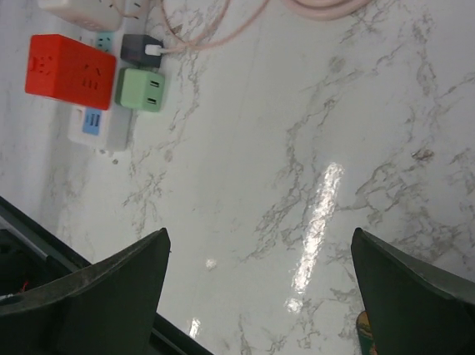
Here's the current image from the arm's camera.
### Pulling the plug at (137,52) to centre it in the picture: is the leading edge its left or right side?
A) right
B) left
A

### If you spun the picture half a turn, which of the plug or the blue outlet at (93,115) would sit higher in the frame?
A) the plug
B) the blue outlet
B

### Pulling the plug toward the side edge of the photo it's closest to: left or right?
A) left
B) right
A

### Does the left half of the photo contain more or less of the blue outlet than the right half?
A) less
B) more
B

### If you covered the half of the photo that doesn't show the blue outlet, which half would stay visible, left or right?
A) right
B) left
B

